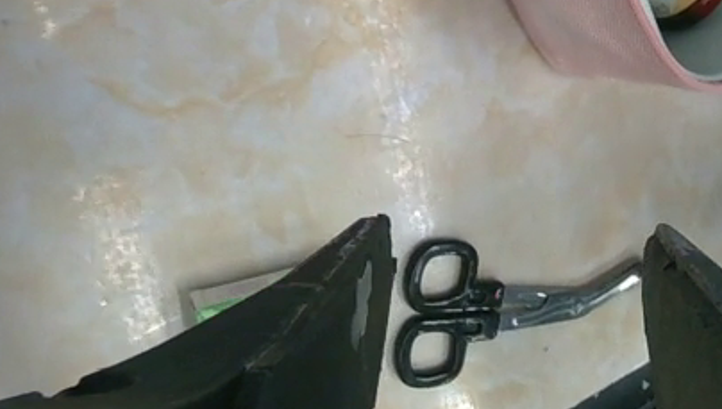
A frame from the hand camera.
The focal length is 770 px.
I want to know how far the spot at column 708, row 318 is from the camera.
around 3.6 in
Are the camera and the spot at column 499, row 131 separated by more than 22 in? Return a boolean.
false
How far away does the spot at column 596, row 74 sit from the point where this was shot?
around 11.5 in
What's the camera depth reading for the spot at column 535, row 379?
around 14.2 in
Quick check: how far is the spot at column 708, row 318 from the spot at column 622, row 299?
around 11.6 in
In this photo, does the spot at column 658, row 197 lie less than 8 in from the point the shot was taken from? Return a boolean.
false
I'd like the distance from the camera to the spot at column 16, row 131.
around 9.8 in
